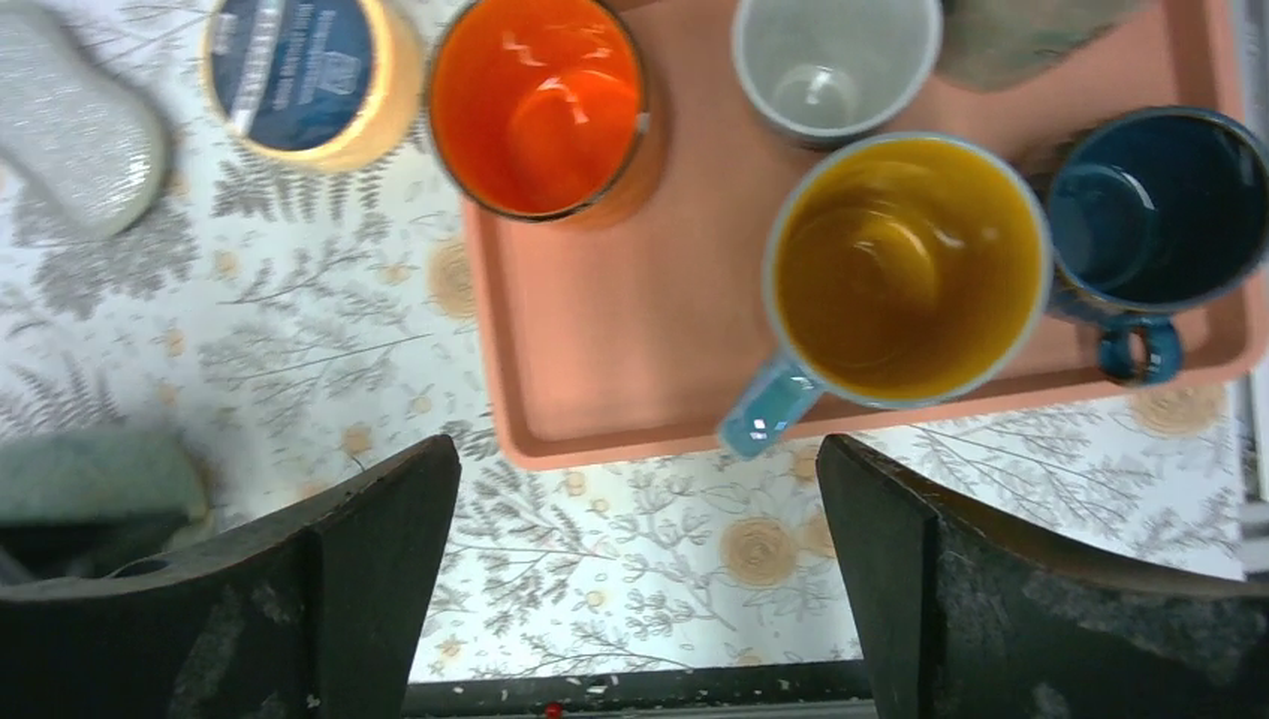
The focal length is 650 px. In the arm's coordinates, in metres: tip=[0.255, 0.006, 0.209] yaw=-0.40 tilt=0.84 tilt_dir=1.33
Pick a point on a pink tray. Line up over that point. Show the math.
Pink tray: pixel (627, 343)
Spot straight below the gripper: (705, 385)
Offset right in the picture ~ -0.039 m
Offset up in the picture ~ 0.021 m
Picture right, in the arm's axes = (cos(yaw), sin(yaw)) = (cos(-0.40), sin(-0.40)) = (0.921, -0.389)
Picture up, in the arm's axes = (-sin(yaw), cos(yaw)) = (0.389, 0.921)
Move = offset right * picture right + offset up * picture up = -0.039 * (0.921, -0.389) + 0.021 * (0.389, 0.921) = (-0.028, 0.035) m
Target = tip + move = (0.255, 0.006) + (-0.028, 0.035) = (0.227, 0.041) m
Length of the move = sqrt((-0.028)**2 + 0.035**2) = 0.045 m
Lined up before the move (within 0.02 m)? 0.045 >= 0.02, so no
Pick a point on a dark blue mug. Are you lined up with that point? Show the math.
Dark blue mug: pixel (1151, 187)
Spot straight below the gripper: (705, 385)
Offset right in the picture ~ 0.193 m
Offset up in the picture ~ 0.089 m
Picture right, in the arm's axes = (cos(yaw), sin(yaw)) = (cos(-0.40), sin(-0.40)) = (0.921, -0.389)
Picture up, in the arm's axes = (-sin(yaw), cos(yaw)) = (0.389, 0.921)
Move = offset right * picture right + offset up * picture up = 0.193 * (0.921, -0.389) + 0.089 * (0.389, 0.921) = (0.212, 0.007) m
Target = tip + move = (0.255, 0.006) + (0.212, 0.007) = (0.467, 0.013) m
Length of the move = sqrt(0.212**2 + 0.007**2) = 0.212 m
Lined up (within 0.02 m)? 0.212 >= 0.02, so no
